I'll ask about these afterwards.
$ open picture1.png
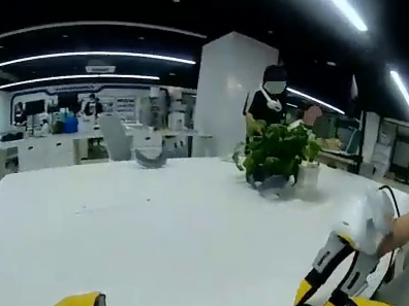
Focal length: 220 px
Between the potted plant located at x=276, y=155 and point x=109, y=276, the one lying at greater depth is the potted plant located at x=276, y=155.
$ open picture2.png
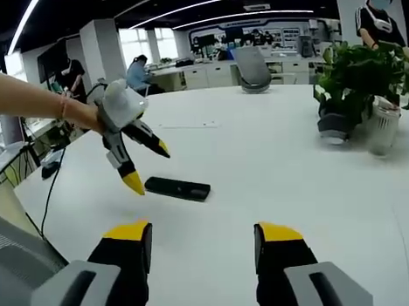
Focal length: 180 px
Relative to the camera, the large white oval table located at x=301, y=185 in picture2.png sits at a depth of 0.33 meters.
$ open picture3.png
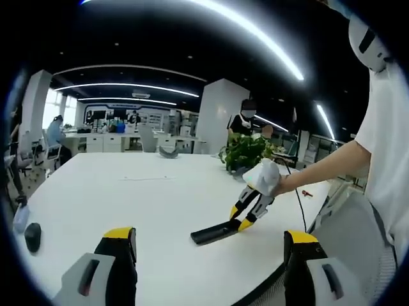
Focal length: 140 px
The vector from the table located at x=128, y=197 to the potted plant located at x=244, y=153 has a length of 0.70 meters.
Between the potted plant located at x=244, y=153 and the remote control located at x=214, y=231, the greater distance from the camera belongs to the potted plant.
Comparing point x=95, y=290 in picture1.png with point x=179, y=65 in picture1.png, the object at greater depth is point x=179, y=65 in picture1.png.
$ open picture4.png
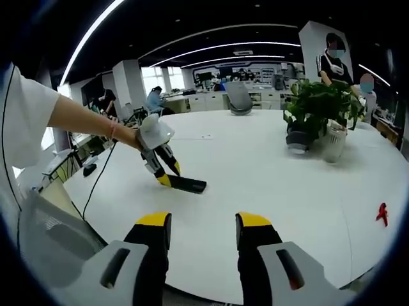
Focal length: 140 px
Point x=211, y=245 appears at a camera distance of 0.22 meters.
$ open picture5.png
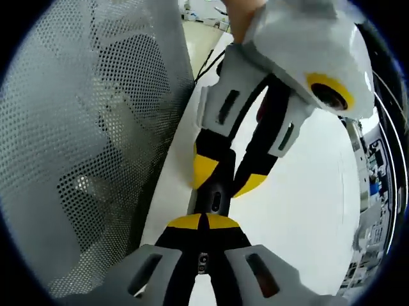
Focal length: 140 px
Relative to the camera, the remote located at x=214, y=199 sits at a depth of 0.14 meters.
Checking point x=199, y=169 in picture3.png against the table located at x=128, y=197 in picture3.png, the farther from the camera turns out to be point x=199, y=169 in picture3.png.
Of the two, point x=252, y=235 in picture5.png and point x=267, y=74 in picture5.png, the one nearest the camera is point x=267, y=74 in picture5.png.
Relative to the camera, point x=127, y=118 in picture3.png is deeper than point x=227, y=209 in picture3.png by 3.49 meters.
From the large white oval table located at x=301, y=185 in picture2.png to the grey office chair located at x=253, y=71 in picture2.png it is 1.39 meters.
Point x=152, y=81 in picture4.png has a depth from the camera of 4.30 meters.
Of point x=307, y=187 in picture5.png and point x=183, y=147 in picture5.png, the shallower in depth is point x=183, y=147 in picture5.png.
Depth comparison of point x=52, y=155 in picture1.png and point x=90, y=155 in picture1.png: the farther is point x=90, y=155 in picture1.png.
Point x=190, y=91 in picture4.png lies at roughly 3.33 meters from the camera.
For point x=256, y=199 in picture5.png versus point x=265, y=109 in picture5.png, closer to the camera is point x=265, y=109 in picture5.png.
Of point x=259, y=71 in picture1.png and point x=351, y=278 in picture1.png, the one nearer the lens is point x=351, y=278 in picture1.png.
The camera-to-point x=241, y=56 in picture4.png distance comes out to 4.06 meters.
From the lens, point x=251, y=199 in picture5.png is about 0.17 meters away.
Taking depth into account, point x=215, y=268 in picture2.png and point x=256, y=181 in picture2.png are 0.20 meters apart.
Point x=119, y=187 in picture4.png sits 0.42 meters from the camera.
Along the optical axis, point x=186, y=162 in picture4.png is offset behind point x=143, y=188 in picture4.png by 0.10 meters.
